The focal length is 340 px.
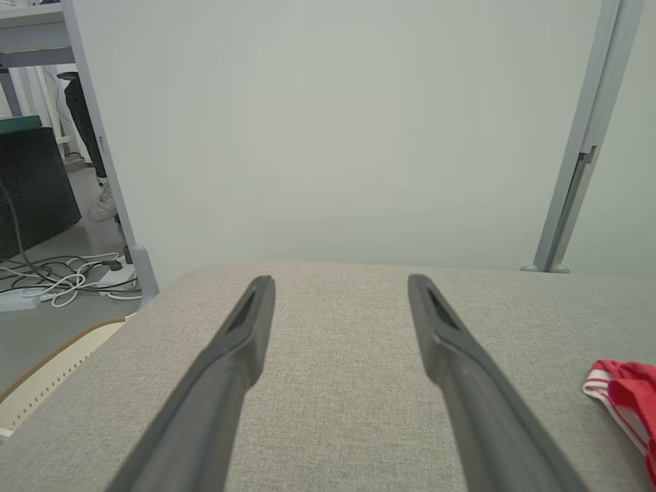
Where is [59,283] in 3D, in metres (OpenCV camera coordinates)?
(-0.994, 0.139, 1.274)

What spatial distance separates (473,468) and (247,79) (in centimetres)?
73.2

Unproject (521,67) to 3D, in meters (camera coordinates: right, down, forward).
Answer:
(0.353, -0.327, 0.591)

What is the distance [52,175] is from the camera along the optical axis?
156.4 cm

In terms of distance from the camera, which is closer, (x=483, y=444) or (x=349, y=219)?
(x=483, y=444)

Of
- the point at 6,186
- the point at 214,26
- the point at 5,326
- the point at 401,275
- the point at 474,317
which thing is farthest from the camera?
the point at 6,186

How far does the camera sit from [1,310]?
3.923 feet

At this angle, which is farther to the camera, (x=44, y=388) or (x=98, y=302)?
(x=98, y=302)

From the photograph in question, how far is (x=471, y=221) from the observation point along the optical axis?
71.4cm

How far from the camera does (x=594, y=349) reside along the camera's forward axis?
0.964 ft

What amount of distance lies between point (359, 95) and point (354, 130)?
0.211 ft

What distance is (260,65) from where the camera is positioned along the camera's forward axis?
65.5 cm

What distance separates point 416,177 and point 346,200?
15.6 cm

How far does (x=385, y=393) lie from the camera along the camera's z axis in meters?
0.266

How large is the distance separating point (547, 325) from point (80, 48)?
907 millimetres

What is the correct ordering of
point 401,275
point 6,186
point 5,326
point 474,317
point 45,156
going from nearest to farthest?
point 474,317 < point 401,275 < point 5,326 < point 6,186 < point 45,156

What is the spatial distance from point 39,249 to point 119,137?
3.997ft

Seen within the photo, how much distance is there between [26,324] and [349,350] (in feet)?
4.308

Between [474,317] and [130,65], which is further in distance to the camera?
[130,65]

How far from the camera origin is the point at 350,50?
62.4cm

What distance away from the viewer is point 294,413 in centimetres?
25.5

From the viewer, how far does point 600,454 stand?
20.4 cm

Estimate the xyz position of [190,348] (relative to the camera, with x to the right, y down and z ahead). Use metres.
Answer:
(-0.137, 0.102, 0.338)
